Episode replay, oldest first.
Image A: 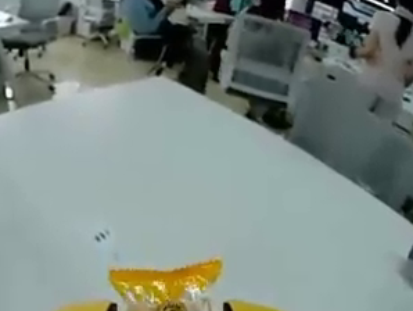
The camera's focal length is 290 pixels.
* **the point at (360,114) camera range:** 81.3 cm
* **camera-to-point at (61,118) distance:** 66.9 cm
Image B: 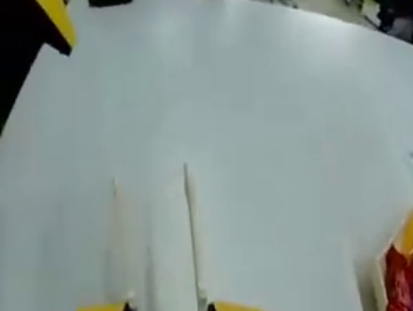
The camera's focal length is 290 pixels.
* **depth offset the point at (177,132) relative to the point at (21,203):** 9.0 cm
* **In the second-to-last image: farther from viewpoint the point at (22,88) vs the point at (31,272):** The point at (22,88)
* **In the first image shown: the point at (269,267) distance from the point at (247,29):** 163.6 cm
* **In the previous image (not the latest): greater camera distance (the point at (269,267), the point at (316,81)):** The point at (316,81)
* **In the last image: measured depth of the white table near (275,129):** 36.8 cm
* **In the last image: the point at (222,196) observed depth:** 29.4 cm
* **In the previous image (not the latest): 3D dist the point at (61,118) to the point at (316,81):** 74.1 cm
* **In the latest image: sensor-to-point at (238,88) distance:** 41.0 cm
